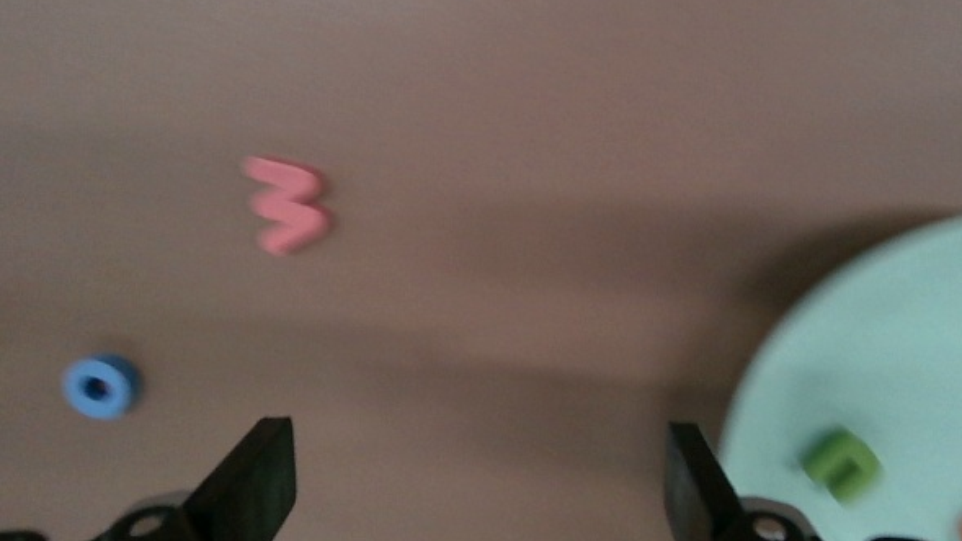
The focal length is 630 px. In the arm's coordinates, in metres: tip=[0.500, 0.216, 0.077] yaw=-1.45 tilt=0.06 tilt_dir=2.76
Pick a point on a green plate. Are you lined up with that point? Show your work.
Green plate: pixel (930, 337)
Spot straight below the gripper: (502, 325)
Offset right in the image ≈ 0.162 m
Offset up in the image ≈ -0.004 m
Image right, in the arm's axes = (cos(yaw), sin(yaw)) = (cos(-1.45), sin(-1.45)) = (0.121, -0.993)
Image up, in the arm's axes = (-sin(yaw), cos(yaw)) = (0.993, 0.121)
Move = offset right × image right + offset up × image up = 0.162 × (0.121, -0.993) + (-0.004) × (0.993, 0.121) = (0.016, -0.161) m
New position = tip + move = (0.500, 0.216) + (0.016, -0.161) = (0.516, 0.055) m
Length of the move = √(0.016² + (-0.161)²) = 0.162 m
Lined up (within 0.02 m)? 0.162 ≥ 0.02, so no
